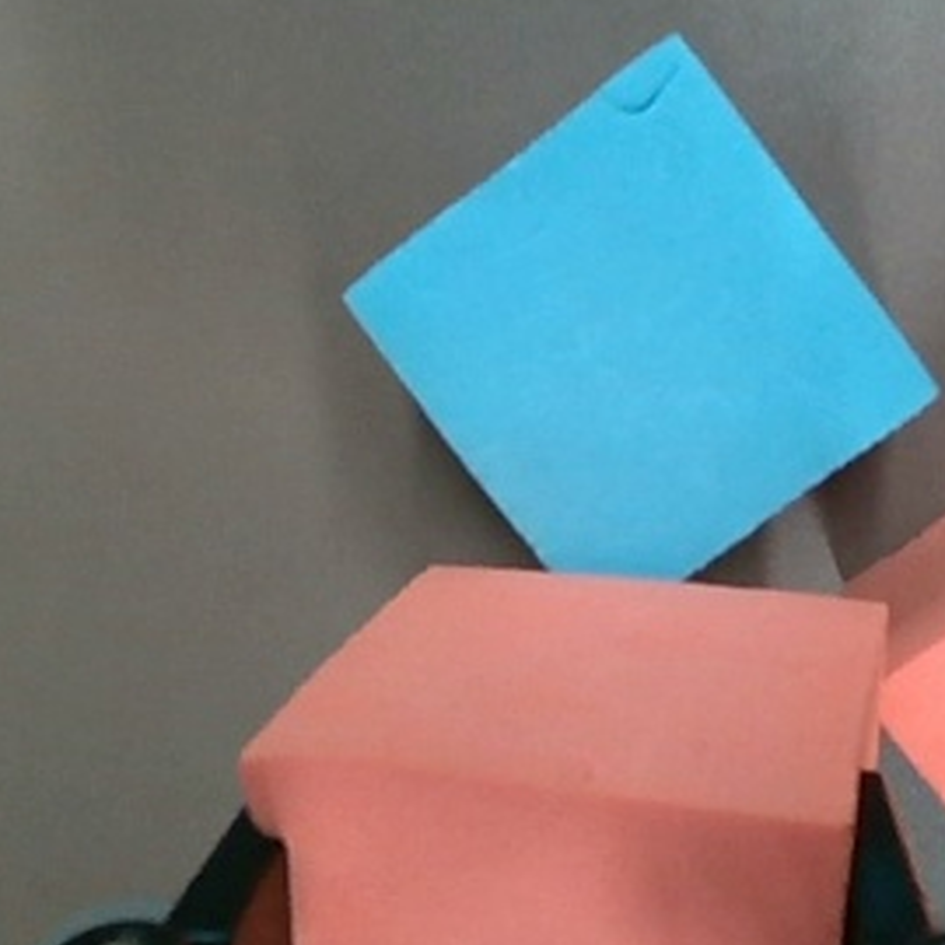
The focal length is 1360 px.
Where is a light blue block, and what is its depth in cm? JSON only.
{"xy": [631, 323], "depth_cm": 18.5}
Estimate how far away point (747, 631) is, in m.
0.161
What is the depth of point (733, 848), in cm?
12.3
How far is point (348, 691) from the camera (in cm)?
14.4
